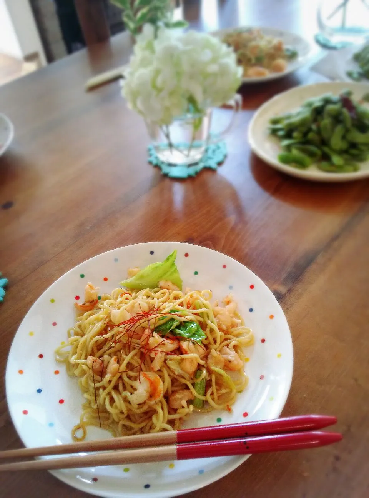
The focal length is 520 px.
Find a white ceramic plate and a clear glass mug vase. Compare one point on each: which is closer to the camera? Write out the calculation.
White ceramic plate: pixel (286, 41), depth ≈ 96.5 cm
Clear glass mug vase: pixel (188, 136), depth ≈ 71.8 cm
Compare the depths: 71.8 < 96.5
Answer: clear glass mug vase
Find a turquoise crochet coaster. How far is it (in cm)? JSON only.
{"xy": [191, 169], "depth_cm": 75.7}
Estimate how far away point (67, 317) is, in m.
0.576
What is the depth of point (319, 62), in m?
0.931
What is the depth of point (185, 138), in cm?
72.3
